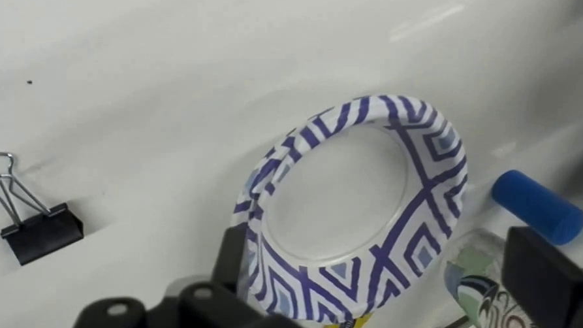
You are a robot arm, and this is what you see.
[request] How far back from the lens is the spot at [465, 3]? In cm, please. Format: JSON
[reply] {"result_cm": 28.3}
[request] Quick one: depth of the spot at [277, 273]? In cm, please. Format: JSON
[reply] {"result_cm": 29.5}
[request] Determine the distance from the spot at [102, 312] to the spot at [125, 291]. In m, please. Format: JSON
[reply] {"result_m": 0.197}
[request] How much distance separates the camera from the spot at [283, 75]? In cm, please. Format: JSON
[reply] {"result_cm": 26.0}
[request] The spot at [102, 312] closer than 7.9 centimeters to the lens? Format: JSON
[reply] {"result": false}
